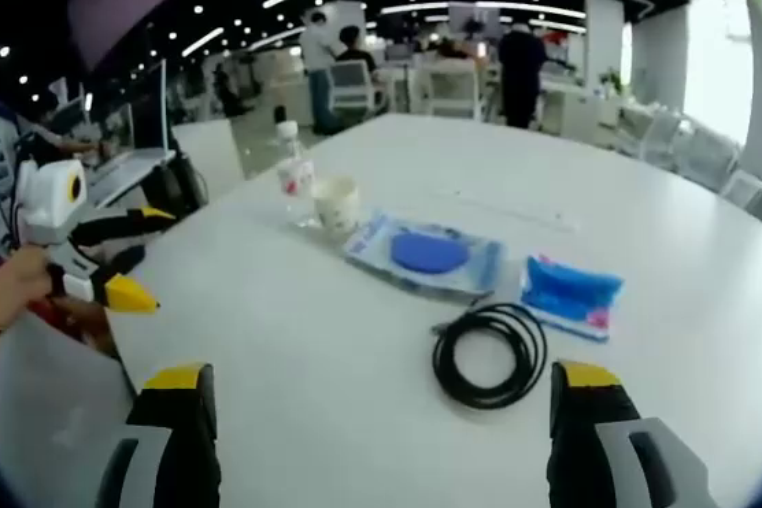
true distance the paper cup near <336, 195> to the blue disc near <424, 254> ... 16.0 cm.
